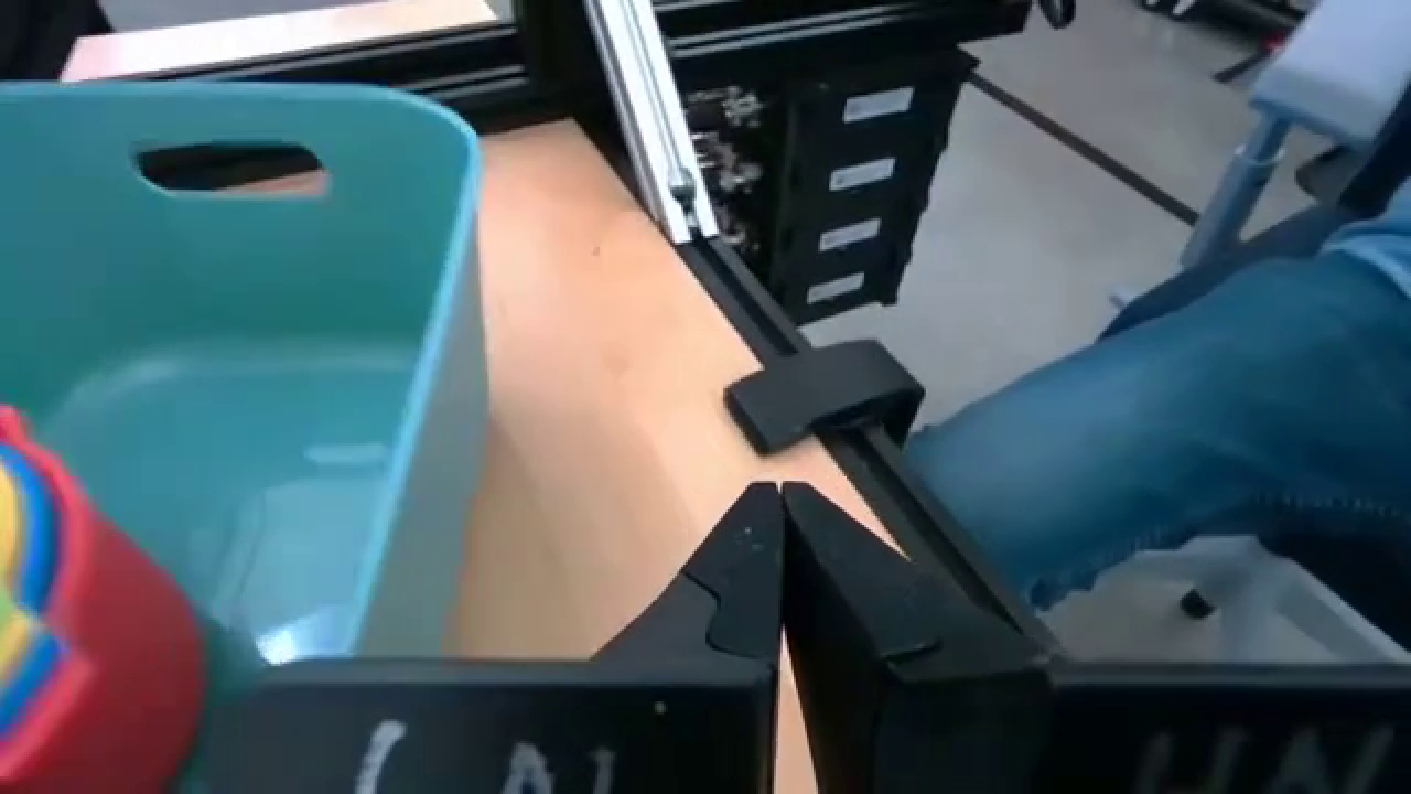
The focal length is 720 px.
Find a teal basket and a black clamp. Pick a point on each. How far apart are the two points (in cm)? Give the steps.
Teal basket: at (243, 340), depth: about 21.8 cm
Black clamp: at (841, 387), depth: about 21.7 cm
Gap across the image: about 18.4 cm
Depth gap = 21.8 - 21.7 = 0.1 cm
Distance = sqrt(gap across the image^2 + depth gap^2) = sqrt(18.4^2 + 0.1^2) = 18.4 cm
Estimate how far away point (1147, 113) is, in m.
2.025
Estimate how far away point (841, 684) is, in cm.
7.4
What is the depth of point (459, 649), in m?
0.167
